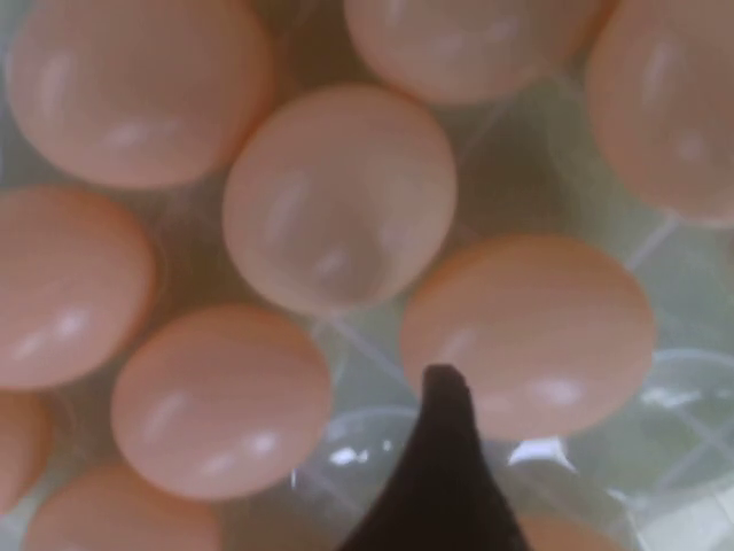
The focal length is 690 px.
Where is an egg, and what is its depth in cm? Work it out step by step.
Position in the image: (526, 334)
Edges: (400, 338), (655, 338)
Size in pixels = 655 - 400 = 255 px
True size ≈ 5.4 cm
Distance = focal length · true size / size in pixels = 690 · 5.4 / 255 = 14.6 cm
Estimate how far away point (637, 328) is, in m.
0.143
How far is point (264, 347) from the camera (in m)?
0.158
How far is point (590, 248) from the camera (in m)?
0.151
